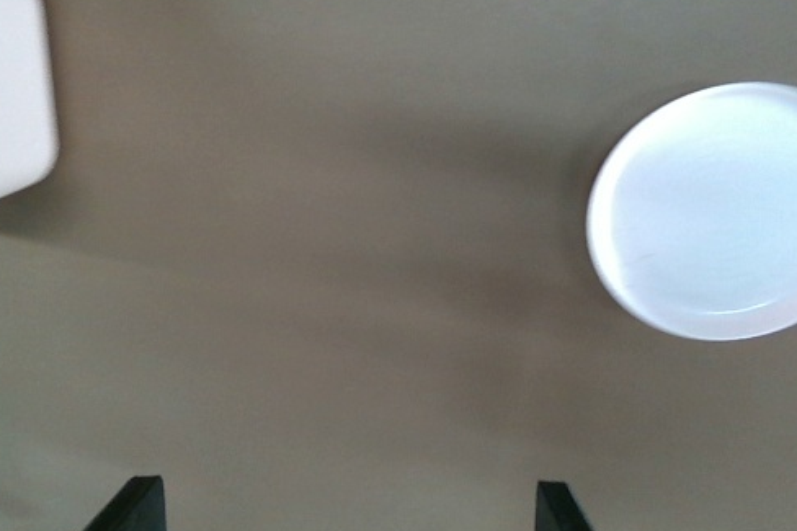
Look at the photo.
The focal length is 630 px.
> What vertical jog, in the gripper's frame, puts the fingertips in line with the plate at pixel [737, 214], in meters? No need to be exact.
up: 0.06 meters
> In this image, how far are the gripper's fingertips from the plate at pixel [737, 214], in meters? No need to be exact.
0.39 meters
